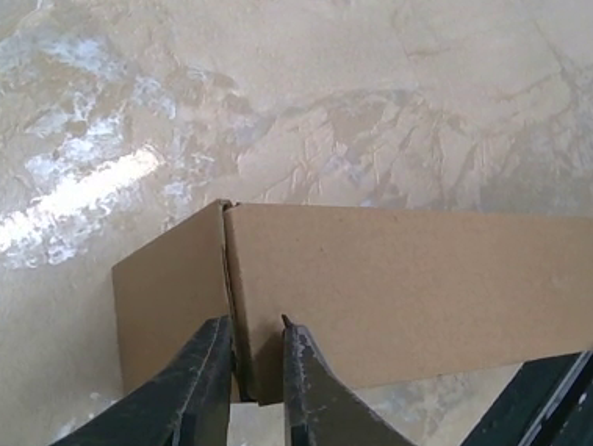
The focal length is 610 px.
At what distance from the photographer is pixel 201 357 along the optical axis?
0.12 m

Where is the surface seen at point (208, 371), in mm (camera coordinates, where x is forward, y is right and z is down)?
(108, -16, 26)

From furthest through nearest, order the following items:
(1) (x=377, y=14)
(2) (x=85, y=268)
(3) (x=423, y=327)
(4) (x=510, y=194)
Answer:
1. (4) (x=510, y=194)
2. (1) (x=377, y=14)
3. (2) (x=85, y=268)
4. (3) (x=423, y=327)

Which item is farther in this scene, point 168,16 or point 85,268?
point 168,16

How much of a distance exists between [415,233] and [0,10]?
0.17 metres

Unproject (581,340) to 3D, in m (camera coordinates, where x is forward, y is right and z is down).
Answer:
(0.214, 0.101, 0.041)

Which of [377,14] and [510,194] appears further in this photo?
[510,194]

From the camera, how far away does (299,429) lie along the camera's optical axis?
8.3 centimetres

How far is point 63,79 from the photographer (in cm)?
23.4

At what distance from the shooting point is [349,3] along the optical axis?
32.9cm

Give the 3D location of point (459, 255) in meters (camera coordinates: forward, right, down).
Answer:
(0.192, 0.051, 0.010)

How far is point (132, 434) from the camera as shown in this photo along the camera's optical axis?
0.265ft

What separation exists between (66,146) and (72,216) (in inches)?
1.08

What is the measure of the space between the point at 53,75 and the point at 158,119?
0.04 meters

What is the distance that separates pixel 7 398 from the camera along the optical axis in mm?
197

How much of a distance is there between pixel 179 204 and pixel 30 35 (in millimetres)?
85

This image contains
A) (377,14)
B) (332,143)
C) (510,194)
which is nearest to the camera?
(332,143)

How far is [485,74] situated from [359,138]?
121 millimetres

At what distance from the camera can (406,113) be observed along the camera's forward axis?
1.087 ft

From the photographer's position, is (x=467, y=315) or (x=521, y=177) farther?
(x=521, y=177)

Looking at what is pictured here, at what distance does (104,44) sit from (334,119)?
0.11m

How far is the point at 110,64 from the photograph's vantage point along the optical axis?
0.806ft

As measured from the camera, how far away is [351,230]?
172mm
